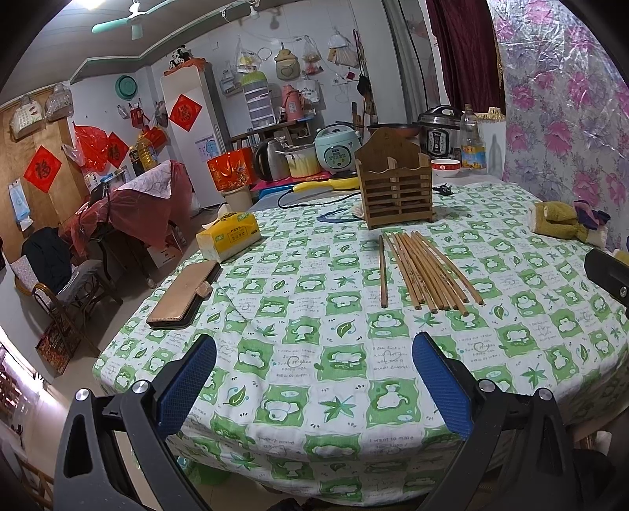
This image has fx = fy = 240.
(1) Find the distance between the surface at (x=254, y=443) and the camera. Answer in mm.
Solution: around 164 mm
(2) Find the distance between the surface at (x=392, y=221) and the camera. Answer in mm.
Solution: around 468 mm
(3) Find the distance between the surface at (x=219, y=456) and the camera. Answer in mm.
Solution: around 179 mm
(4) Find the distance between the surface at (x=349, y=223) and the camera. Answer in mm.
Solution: around 517 mm
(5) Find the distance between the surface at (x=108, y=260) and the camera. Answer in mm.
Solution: around 1586 mm
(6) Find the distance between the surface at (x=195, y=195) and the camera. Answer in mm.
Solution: around 2553 mm
